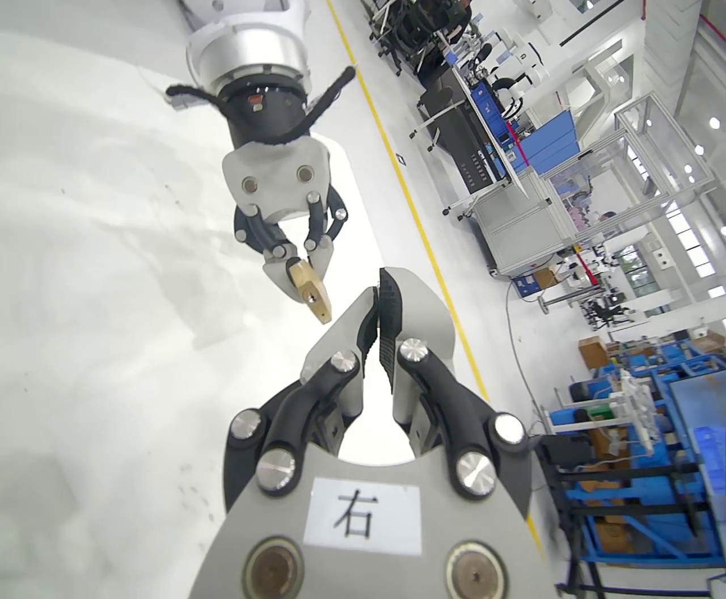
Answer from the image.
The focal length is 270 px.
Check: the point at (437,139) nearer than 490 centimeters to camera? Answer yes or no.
yes
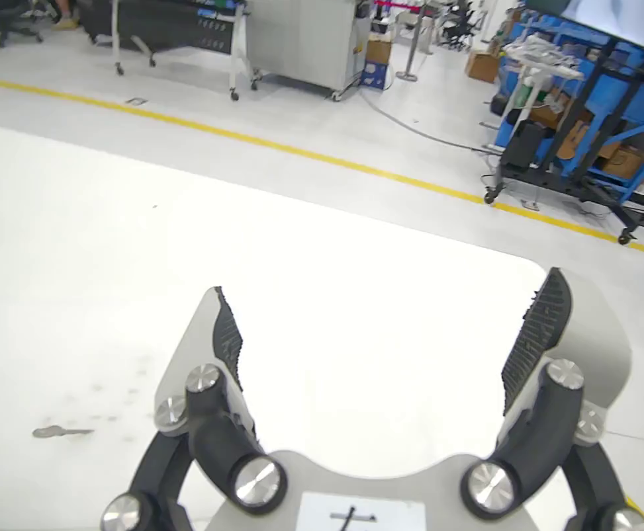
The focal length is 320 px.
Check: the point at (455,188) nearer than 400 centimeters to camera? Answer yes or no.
yes
